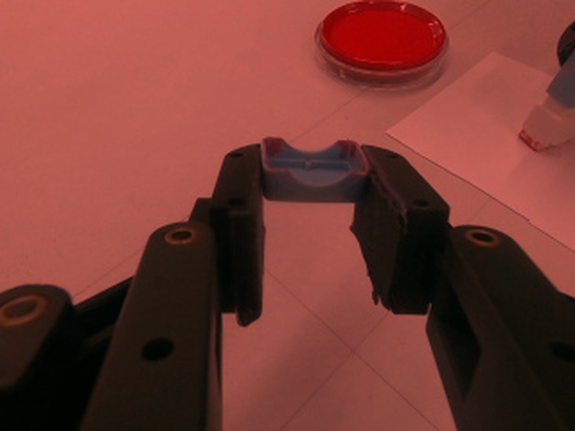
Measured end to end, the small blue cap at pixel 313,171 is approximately 23 millimetres.
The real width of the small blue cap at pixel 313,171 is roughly 11 millimetres.
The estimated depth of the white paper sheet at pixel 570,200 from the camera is 175 millimetres.
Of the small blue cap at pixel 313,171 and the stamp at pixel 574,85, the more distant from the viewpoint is the stamp.
